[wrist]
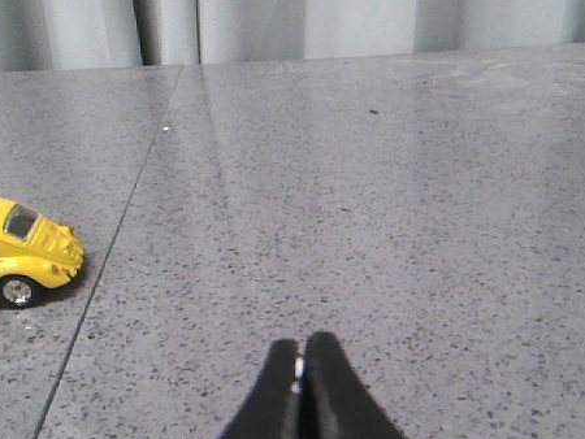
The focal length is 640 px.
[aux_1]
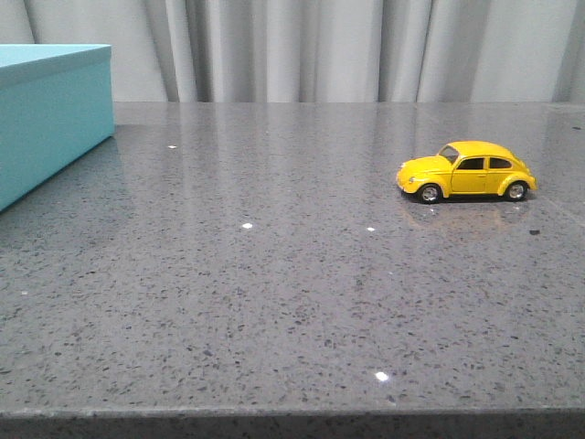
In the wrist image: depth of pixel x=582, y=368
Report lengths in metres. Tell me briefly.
Around 0.234 metres.
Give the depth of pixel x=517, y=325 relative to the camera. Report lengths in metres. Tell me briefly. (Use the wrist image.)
Approximately 0.257 metres.
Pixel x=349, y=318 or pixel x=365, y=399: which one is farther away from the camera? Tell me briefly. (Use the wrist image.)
pixel x=349, y=318
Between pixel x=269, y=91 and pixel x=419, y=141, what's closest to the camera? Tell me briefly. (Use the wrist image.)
Pixel x=419, y=141 is the nearer one.
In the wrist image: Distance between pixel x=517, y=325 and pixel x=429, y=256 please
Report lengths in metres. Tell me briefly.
Around 0.060 metres, point to point.
